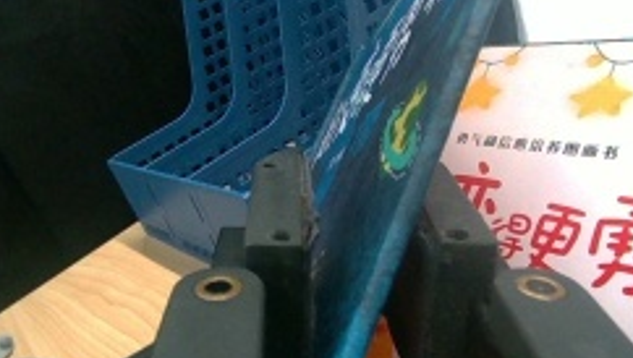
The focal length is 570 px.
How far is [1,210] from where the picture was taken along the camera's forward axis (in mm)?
1165

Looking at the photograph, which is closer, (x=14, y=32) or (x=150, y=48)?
(x=14, y=32)

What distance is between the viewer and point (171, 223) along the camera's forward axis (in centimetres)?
51.1

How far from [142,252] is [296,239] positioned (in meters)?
0.513

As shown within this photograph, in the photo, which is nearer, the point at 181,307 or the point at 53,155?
the point at 181,307

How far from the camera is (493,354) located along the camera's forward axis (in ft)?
0.235

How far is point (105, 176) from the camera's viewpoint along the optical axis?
1.303 m

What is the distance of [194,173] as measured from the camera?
52.3 cm

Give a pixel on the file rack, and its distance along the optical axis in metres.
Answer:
(294, 9), 0.475 metres

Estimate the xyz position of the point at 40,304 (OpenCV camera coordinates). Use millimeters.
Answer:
(-265, 120, 538)

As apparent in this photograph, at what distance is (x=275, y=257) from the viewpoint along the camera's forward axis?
0.258 feet

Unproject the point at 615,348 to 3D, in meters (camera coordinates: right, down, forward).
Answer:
(0.032, 0.018, 0.063)

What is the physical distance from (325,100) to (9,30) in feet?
3.029

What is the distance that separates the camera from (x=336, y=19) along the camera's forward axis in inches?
19.65

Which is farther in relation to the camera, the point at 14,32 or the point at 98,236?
the point at 98,236

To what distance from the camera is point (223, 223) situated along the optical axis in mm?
416

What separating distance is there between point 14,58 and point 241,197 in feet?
3.288

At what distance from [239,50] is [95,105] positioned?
2.747ft
